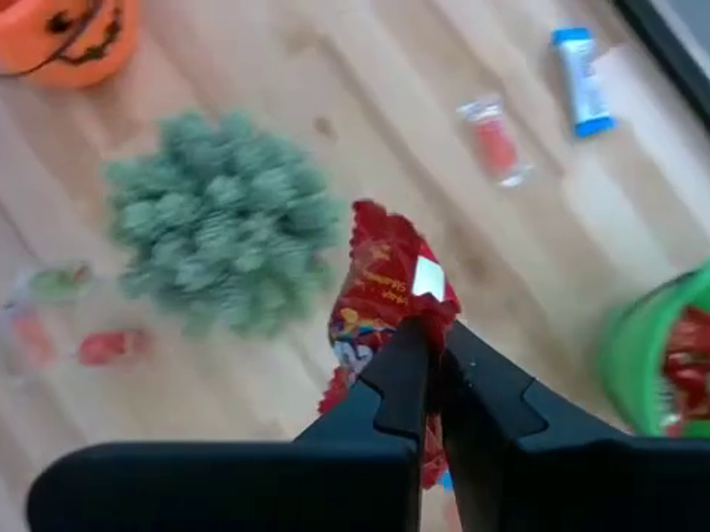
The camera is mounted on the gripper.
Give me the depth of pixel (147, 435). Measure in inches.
Depth: 15.9 inches.
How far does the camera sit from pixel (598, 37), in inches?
I'd estimate 16.1 inches.
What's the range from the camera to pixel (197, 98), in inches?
About 16.6 inches.
